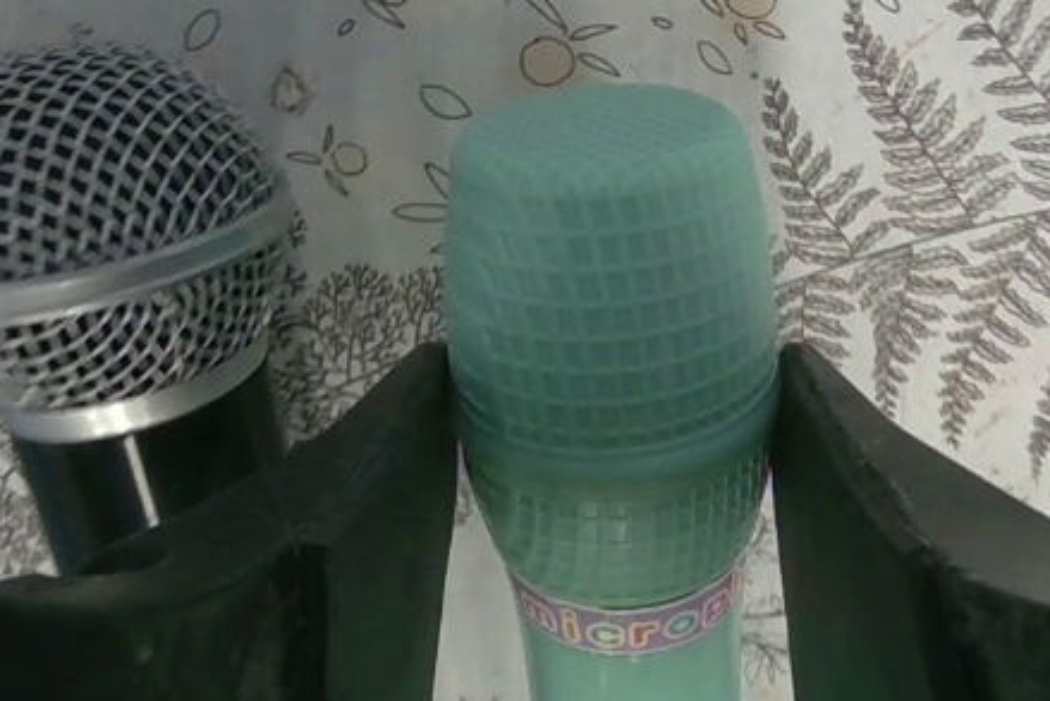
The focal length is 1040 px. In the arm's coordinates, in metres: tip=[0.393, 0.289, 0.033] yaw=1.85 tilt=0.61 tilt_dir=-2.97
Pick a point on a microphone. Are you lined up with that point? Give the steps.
Microphone: at (608, 271)
Spot straight below the gripper: (616, 368)
Offset right in the picture ~ -0.003 m
Offset up in the picture ~ 0.023 m
Picture right, in the arm's axes = (cos(yaw), sin(yaw)) = (cos(1.85), sin(1.85)) = (-0.276, 0.961)
Picture up, in the arm's axes = (-sin(yaw), cos(yaw)) = (-0.961, -0.276)
Move = offset right * picture right + offset up * picture up = -0.003 * (-0.276, 0.961) + 0.023 * (-0.961, -0.276) = (-0.021, -0.009) m
Goal = tip + move = (0.393, 0.289) + (-0.021, -0.009) = (0.372, 0.280) m
Distance to move = sqrt((-0.021)**2 + (-0.009)**2) = 0.023 m
Lined up (within 0.02 m)? 0.023 >= 0.02, so no
